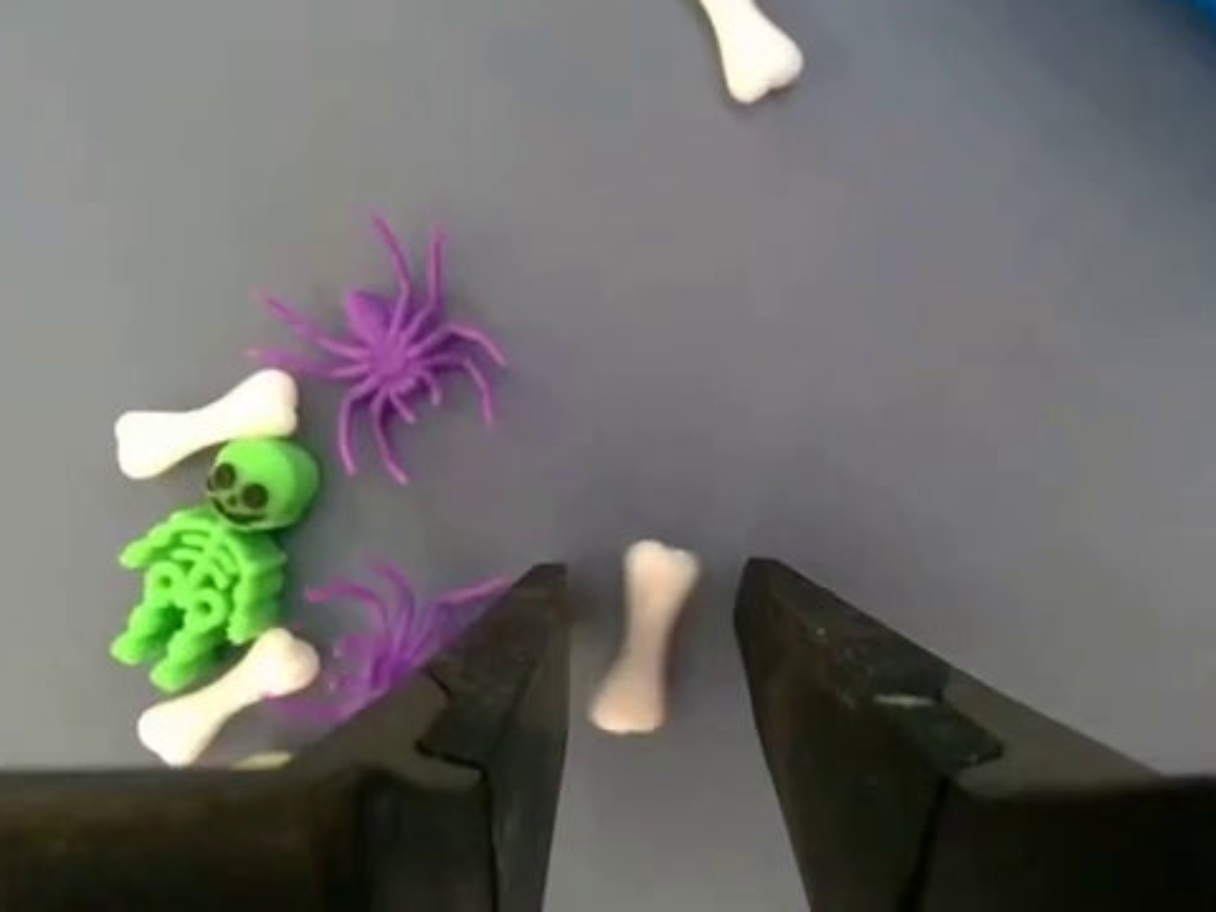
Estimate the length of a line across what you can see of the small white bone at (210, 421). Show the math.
Real span: about 2.6 cm
Edges: (117, 451), (296, 395)
Apparent span = sqrt((296 - 117)^2 + (451 - 395)^2) = 188 px
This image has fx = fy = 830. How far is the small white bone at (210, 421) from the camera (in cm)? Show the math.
Depth = focal length * real span / apparent span = 830 * 2.6 / 188 = 11.5 cm
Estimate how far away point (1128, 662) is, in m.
0.10
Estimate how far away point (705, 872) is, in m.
0.11
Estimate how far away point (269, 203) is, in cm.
11.2
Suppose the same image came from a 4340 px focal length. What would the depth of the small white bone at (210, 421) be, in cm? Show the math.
Depth = focal length * real span / apparent span = 4340 * 2.6 / 188 = 60.0 cm
